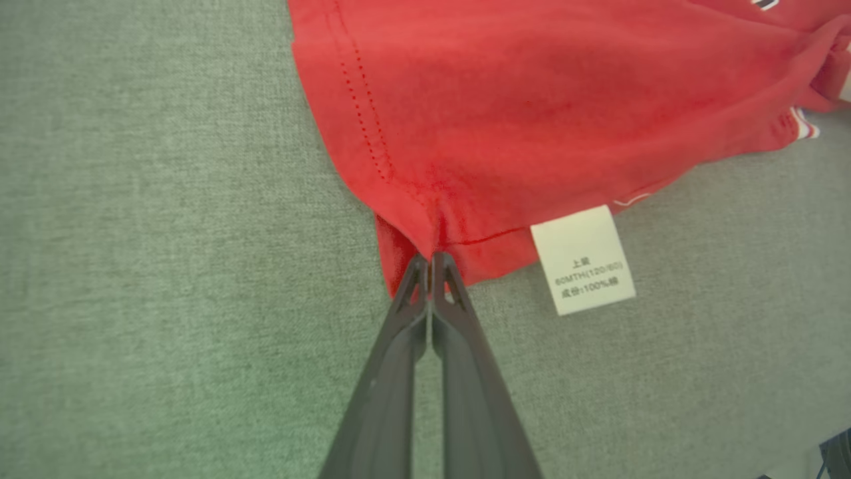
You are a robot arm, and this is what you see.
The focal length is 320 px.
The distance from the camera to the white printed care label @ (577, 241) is 11 centimetres.
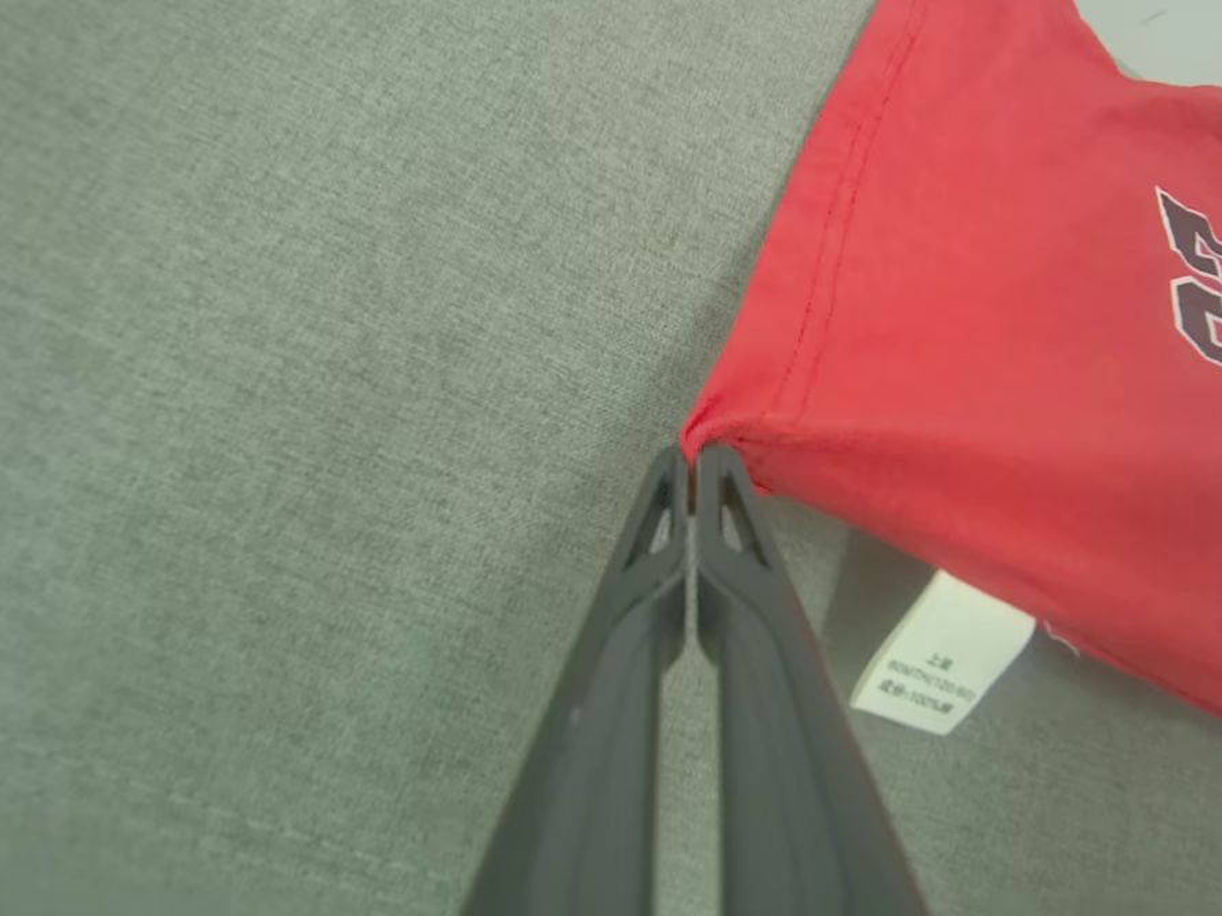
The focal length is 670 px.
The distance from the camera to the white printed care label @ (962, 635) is 14 centimetres.
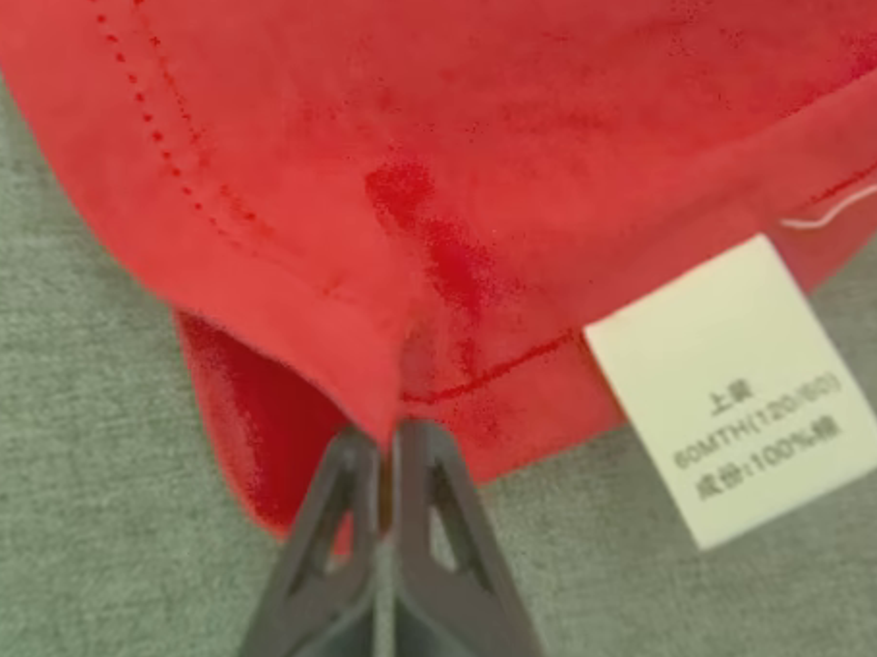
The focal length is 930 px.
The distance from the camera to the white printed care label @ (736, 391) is 12 centimetres.
